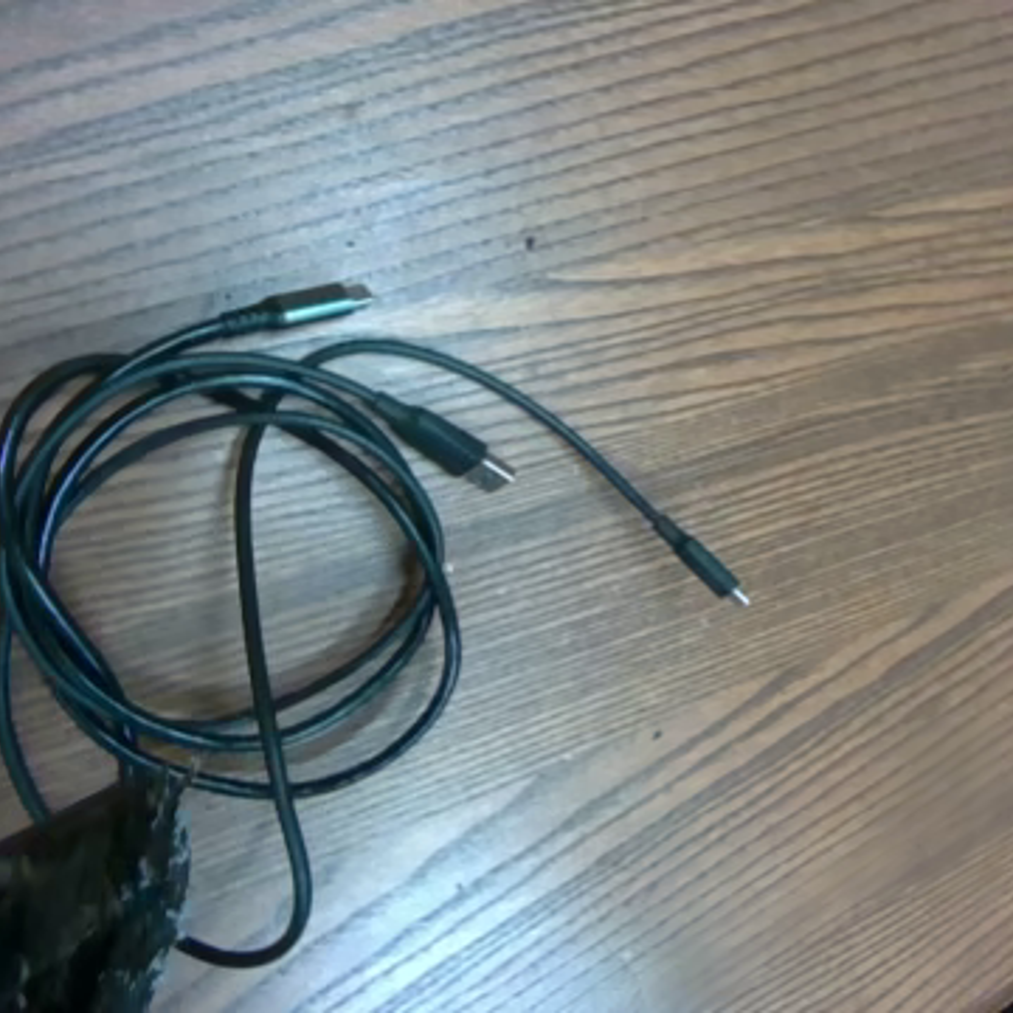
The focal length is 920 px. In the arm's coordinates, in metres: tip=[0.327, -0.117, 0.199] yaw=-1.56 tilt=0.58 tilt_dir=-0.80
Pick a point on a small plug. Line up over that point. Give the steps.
Small plug: pixel (426, 431)
Where the gripper would land: (354, 572)
Error right in the picture ~ 0.020 m
Error up in the picture ~ 0.044 m
Picture right, in the arm's axes = (cos(yaw), sin(yaw)) = (cos(-1.56), sin(-1.56)) = (0.011, -1.000)
Picture up, in the arm's axes = (-sin(yaw), cos(yaw)) = (1.000, 0.011)
Move = error right * picture right + error up * picture up = 0.020 * (0.011, -1.000) + 0.044 * (1.000, 0.011) = (0.044, -0.020) m
Target = tip + move = (0.327, -0.117) + (0.044, -0.020) = (0.371, -0.137) m
Distance to move = sqrt(0.044**2 + (-0.020)**2) = 0.048 m
Lined up to begin with (within 0.02 m)? 0.048 >= 0.02, so no
